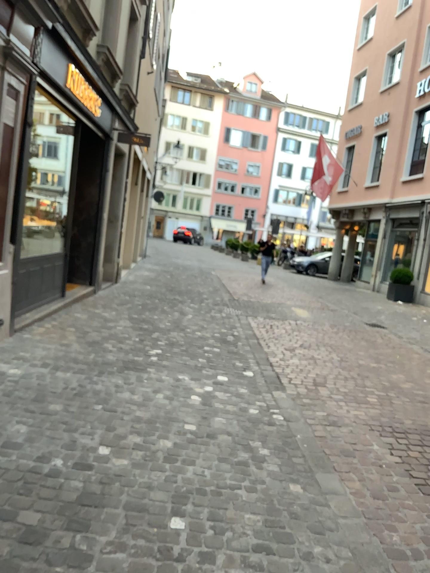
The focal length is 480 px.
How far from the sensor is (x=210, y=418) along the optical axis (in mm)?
3562

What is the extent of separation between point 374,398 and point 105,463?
9.41ft

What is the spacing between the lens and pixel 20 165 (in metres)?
4.62

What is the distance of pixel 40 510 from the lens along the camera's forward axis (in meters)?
2.15

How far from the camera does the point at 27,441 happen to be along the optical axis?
2.74 meters

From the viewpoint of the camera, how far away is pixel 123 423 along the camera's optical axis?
3.22 meters

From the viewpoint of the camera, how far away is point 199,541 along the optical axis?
211cm

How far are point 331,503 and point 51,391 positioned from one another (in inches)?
82.3

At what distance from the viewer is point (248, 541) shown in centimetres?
216

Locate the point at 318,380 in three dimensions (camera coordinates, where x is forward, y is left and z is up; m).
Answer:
(4.93, -1.06, -1.03)

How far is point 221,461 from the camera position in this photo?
2.90 meters

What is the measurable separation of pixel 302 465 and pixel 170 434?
867 mm

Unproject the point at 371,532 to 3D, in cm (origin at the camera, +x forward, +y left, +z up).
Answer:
(239, -78, -126)

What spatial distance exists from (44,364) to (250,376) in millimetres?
1986

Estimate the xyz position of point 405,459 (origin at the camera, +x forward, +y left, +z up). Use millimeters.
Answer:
(3277, -1301, -1216)

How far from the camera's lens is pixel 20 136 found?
454 cm
